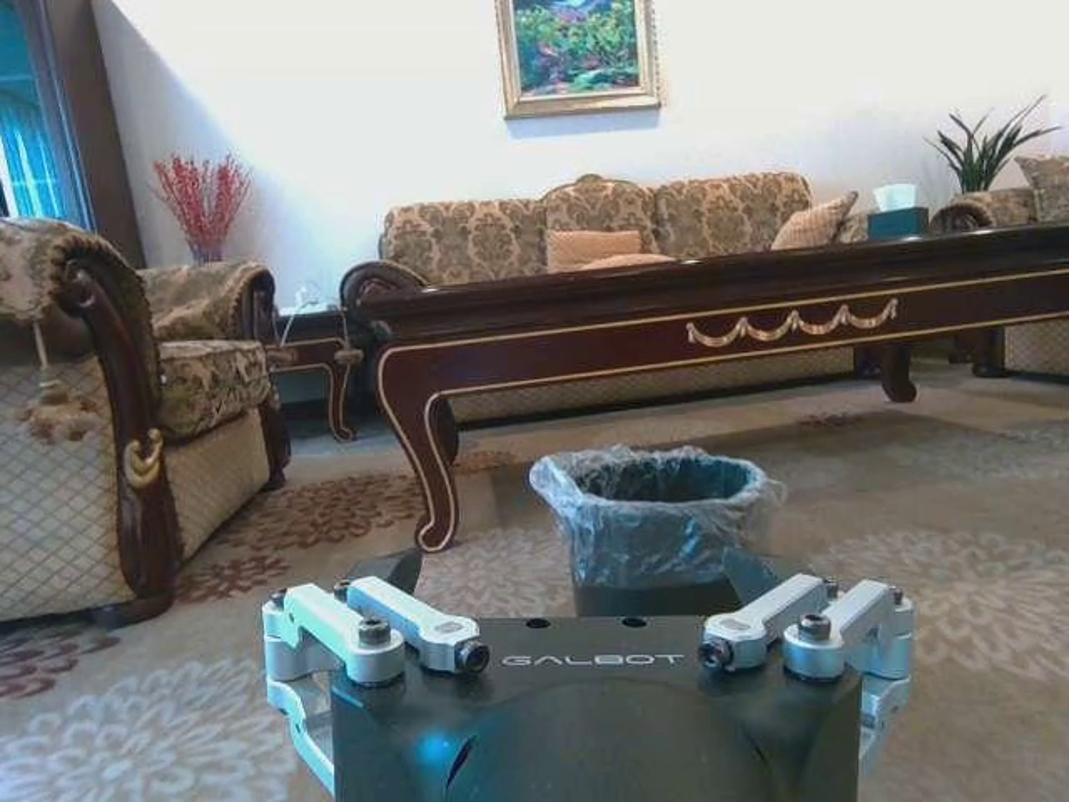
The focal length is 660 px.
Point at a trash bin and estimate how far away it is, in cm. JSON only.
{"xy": [647, 518], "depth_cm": 62.5}
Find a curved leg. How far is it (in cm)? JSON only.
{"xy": [896, 383], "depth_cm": 217.4}
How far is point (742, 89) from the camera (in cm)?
336.0
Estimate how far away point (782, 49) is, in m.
3.355
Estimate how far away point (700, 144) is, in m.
3.376
